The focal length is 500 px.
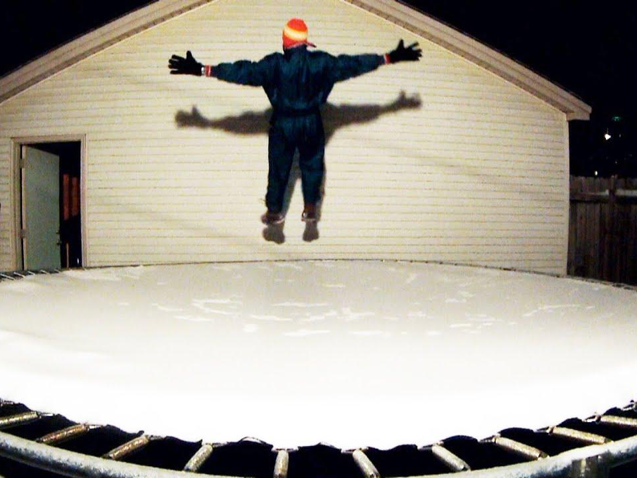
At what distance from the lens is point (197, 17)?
15.6 feet

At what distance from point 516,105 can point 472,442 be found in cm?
472

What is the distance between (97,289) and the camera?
2.00 m

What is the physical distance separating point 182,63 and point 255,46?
6.41 feet

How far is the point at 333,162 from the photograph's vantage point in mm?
4708

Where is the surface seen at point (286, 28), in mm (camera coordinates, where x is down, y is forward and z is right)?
(-1265, 3021, -190)

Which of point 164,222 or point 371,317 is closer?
point 371,317

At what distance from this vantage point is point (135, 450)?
0.73 metres

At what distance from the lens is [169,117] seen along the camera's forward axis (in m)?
4.71

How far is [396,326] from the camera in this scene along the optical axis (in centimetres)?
141

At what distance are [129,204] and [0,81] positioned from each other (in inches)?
66.1

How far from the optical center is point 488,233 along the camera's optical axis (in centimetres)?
505

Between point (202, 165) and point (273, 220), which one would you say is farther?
point (202, 165)

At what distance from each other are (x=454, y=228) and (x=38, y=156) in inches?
177

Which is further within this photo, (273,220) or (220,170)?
(220,170)

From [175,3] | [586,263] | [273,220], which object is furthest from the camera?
[586,263]

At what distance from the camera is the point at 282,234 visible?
4628 millimetres

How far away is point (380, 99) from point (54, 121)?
3174mm

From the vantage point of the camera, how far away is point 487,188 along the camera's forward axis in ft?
16.5

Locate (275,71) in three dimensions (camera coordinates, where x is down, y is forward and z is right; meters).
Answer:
(-1.02, 3.06, -0.26)

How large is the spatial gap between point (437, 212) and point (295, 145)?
215 cm

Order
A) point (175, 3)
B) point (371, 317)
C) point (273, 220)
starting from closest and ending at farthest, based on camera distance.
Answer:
point (371, 317) → point (273, 220) → point (175, 3)

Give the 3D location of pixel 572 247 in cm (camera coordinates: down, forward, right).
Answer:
(11, 647, 328)
